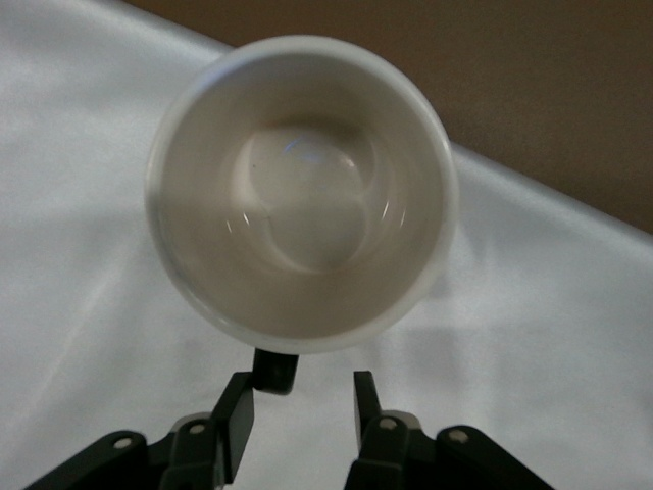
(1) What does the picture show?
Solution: A white mug with a black handle is seen from above on a shiny silvery-white cloth over a brown surface, with black gripper fingers at the bottom edge.
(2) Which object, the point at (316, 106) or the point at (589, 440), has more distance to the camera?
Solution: The farther one is the point at (589, 440).
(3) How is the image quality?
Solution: The image is rather dim and slightly soft and grainy.
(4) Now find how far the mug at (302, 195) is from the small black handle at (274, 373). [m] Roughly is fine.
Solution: Around 0.09 m.
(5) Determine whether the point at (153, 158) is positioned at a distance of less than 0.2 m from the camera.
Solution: yep
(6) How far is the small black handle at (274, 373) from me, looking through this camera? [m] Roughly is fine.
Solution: It's about 0.15 m away.
